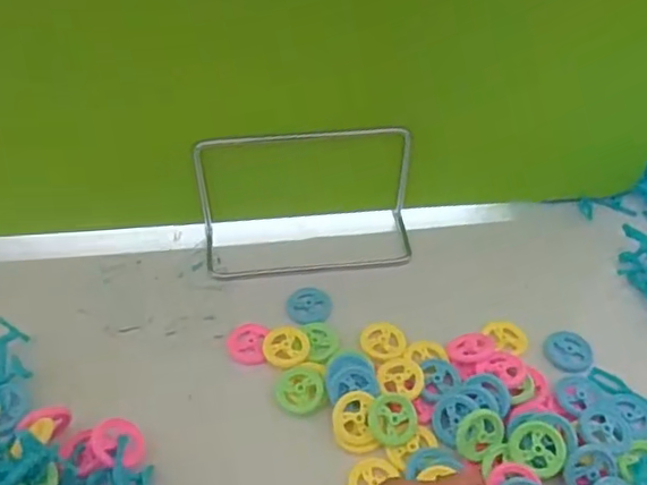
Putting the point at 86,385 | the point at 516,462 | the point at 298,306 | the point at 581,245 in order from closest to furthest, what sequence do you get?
the point at 516,462
the point at 86,385
the point at 298,306
the point at 581,245

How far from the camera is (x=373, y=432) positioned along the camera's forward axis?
374 millimetres

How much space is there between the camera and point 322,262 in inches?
18.98

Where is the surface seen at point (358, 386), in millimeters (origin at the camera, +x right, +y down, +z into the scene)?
(21, 86, 389)

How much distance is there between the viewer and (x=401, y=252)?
0.48 m

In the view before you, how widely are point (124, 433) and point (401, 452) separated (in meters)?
0.16

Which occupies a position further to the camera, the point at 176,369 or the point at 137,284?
the point at 137,284

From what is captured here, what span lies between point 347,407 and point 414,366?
0.05 meters

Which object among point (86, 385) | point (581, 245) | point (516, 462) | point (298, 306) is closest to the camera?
point (516, 462)

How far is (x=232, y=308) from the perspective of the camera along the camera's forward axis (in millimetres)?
453

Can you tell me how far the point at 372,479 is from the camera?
0.36 m

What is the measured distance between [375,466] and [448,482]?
0.340 ft

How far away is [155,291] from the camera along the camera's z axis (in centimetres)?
45.8

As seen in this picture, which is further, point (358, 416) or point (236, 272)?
point (236, 272)

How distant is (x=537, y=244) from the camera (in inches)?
19.63

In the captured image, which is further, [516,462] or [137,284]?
[137,284]

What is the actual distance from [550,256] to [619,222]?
0.208 ft

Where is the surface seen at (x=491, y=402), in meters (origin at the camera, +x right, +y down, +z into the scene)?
(0.097, 0.093, 0.380)

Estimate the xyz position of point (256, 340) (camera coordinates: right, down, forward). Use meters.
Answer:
(-0.043, 0.063, 0.424)

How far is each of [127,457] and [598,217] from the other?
1.250ft

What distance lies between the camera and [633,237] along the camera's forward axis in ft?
1.59

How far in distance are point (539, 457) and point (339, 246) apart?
0.20 m

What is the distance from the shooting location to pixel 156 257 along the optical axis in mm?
481
